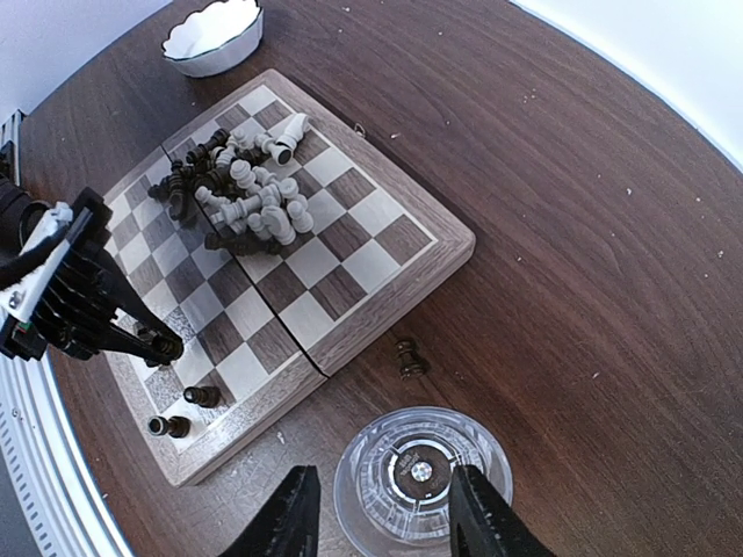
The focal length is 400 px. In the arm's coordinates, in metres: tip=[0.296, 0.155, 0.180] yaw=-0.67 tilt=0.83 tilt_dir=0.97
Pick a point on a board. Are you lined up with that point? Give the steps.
Board: pixel (267, 324)
Where the gripper would land if it went straight down: (399, 463)
Error right in the picture ≈ -0.091 m
Error up in the picture ≈ 0.090 m
Picture right, in the arm's axes = (cos(yaw), sin(yaw)) = (cos(-0.67), sin(-0.67)) = (0.784, -0.621)
Picture up, in the arm's axes = (-sin(yaw), cos(yaw)) = (0.621, 0.784)
Move = error right × picture right + error up × picture up = -0.091 × (0.784, -0.621) + 0.090 × (0.621, 0.784) = (-0.015, 0.127) m
Goal = tip + move = (0.296, 0.155) + (-0.015, 0.127) = (0.281, 0.282) m
Distance to move = √((-0.015)² + 0.127²) = 0.128 m
Lined up (within 0.02 m)? 0.128 ≥ 0.02, so no
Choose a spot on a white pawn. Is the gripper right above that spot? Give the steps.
White pawn: pixel (303, 221)
Where the gripper would land if it went straight down: (399, 463)
Error right in the picture ≈ -0.066 m
Error up in the picture ≈ 0.164 m
Picture right, in the arm's axes = (cos(yaw), sin(yaw)) = (cos(-0.67), sin(-0.67)) = (0.784, -0.621)
Picture up, in the arm's axes = (-sin(yaw), cos(yaw)) = (0.621, 0.784)
Move = error right × picture right + error up × picture up = -0.066 × (0.784, -0.621) + 0.164 × (0.621, 0.784) = (0.050, 0.170) m
Goal = tip + move = (0.296, 0.155) + (0.050, 0.170) = (0.346, 0.325) m
Distance to move = √(0.050² + 0.170²) = 0.177 m
Lined up (within 0.02 m)? 0.177 ≥ 0.02, so no
